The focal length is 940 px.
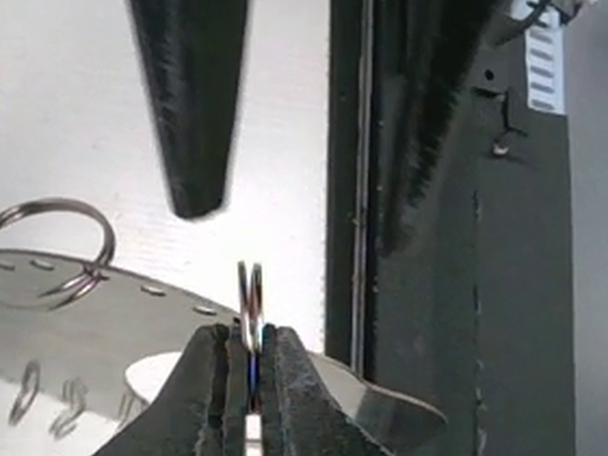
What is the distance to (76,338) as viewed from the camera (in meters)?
0.40

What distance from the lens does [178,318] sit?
418mm

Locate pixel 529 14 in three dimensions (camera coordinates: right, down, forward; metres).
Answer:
(0.132, -0.126, 0.559)

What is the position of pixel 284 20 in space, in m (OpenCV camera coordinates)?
(-0.010, -0.105, 0.478)

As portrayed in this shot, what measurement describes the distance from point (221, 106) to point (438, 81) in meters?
0.03

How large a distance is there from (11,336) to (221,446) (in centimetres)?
30.9

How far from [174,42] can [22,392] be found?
296 millimetres

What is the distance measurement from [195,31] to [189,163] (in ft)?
0.07

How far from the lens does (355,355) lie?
1.518 feet

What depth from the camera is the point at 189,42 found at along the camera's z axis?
120mm

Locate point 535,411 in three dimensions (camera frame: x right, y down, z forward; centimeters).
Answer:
(12.2, 9.8, 50.3)

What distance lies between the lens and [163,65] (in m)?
0.12

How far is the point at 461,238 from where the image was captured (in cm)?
50.4

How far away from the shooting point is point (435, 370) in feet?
1.57

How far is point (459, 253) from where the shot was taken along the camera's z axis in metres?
0.50

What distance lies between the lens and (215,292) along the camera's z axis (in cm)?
43.1

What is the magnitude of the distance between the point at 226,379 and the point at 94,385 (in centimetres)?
29.4

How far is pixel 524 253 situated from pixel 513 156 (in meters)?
0.06
